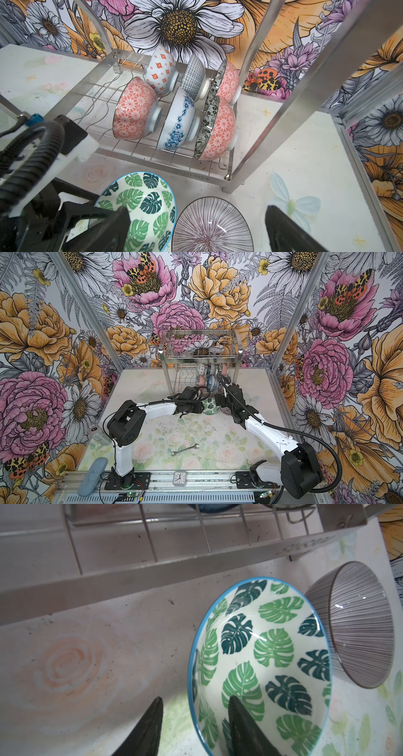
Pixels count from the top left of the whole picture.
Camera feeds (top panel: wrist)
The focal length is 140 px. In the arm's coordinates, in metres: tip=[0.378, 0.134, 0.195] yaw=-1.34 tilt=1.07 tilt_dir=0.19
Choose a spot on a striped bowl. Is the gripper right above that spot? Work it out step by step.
Striped bowl: at (211, 227)
Going straight down, the gripper lands at: (189, 227)
Error right in the image ≈ 0.036 m
Error up in the image ≈ 0.001 m
Image right, in the arm's axes = (cos(yaw), sin(yaw)) = (cos(-1.34), sin(-1.34)) = (0.229, -0.973)
Image up, in the arm's axes = (-sin(yaw), cos(yaw)) = (0.973, 0.229)
Move = error right × image right + error up × image up = 0.036 × (0.229, -0.973) + 0.001 × (0.973, 0.229) = (0.009, -0.035) m
Target = tip + move = (0.378, 0.134) + (0.009, -0.035) = (0.387, 0.099) m
Distance to move = √(0.009² + (-0.035)²) = 0.036 m
Lined up (within 0.02 m)? 0.036 ≥ 0.02, so no
